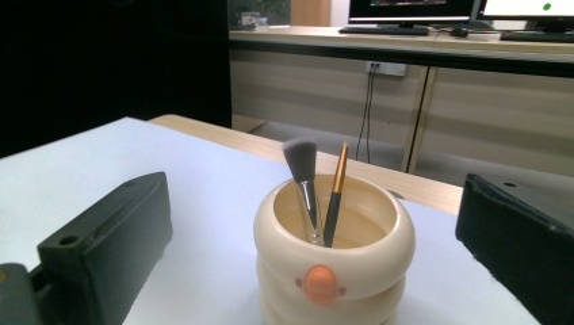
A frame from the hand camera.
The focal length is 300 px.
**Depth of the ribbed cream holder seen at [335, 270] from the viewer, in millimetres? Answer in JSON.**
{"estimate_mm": 150}

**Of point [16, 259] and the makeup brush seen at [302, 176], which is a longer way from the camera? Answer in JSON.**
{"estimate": "point [16, 259]"}

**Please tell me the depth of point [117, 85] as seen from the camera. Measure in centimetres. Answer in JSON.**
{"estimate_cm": 137.5}

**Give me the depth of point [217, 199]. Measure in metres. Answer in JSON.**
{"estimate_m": 0.362}

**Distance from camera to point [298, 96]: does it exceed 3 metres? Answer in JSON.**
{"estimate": false}

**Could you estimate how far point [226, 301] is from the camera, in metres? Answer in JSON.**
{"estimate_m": 0.239}

